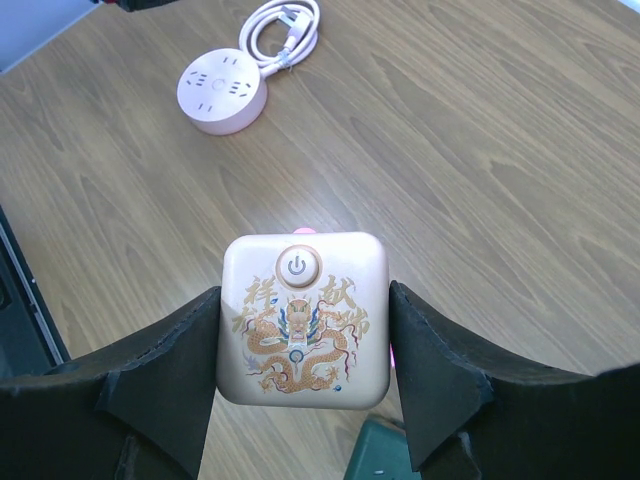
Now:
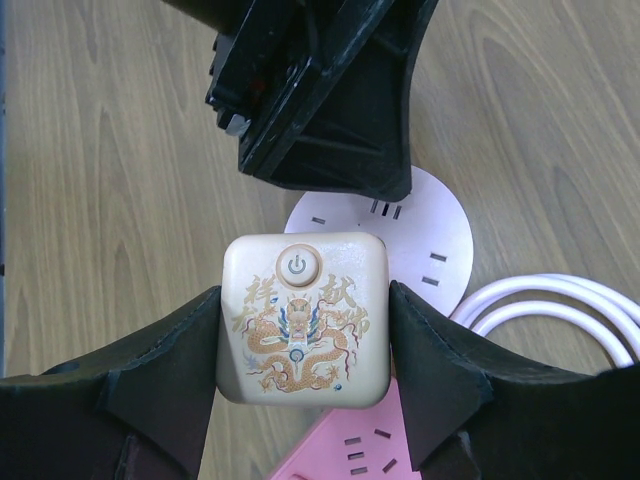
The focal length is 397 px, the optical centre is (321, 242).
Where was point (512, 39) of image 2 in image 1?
[311, 66]
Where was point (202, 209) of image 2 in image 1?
[174, 205]
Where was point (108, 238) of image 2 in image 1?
[117, 246]
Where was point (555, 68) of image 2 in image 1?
[335, 74]
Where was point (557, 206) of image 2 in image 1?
[357, 133]
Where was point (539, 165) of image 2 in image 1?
[343, 118]
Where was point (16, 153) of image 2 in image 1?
[21, 225]
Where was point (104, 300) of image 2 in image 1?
[128, 281]
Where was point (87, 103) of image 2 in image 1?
[67, 176]
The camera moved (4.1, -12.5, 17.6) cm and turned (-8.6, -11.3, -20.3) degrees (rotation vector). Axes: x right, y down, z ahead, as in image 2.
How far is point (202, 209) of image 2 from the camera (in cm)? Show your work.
Match in image 1: (174, 205)
Lens distortion: small
Corrected for the turn = (174, 205) rotated by (8.6, 11.3, 20.3) degrees = (285, 113)
Disparity in y = 113 - 209 = -96 px
Pixels from centre = 113 - 242 = -129 px
Depth = (focal length * move down - pixels from centre * move ahead) / disparity = (397 * (-12.5) - (-129) * 17.6) / (-96) = (-4962.5 - (-2270.4)) / (-96) = -2692.1 / (-96) = 28.0 cm
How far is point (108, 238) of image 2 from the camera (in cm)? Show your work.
Match in image 1: (117, 246)
Lens distortion: small
Corrected for the turn = (117, 246) rotated by (8.6, 11.3, 20.3) degrees = (224, 135)
Disparity in x = 224 - 108 = 116 px
Pixels from centre = 224 - 321 = -97 px
Depth = (focal length * move right - pixels from centre * move ahead) / disparity = (397 * 4.1 - (-97) * 17.6) / 116 = (1627.7 - (-1707.2)) / 116 = 3334.9 / 116 = 28.7 cm
